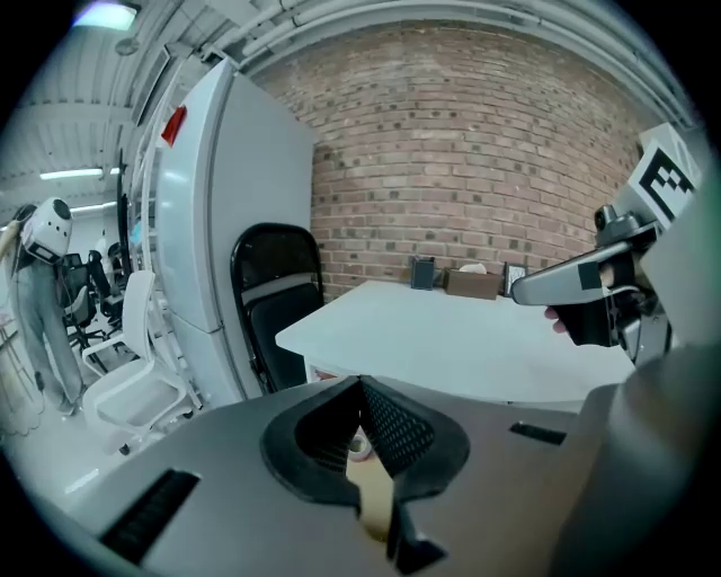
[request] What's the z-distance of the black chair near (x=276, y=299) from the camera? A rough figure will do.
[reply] 58 cm
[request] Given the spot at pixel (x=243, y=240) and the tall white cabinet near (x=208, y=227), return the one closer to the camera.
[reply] The tall white cabinet near (x=208, y=227)
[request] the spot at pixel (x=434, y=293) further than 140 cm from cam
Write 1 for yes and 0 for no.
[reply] 0
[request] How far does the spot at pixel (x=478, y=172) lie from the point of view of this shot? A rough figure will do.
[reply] 57 cm
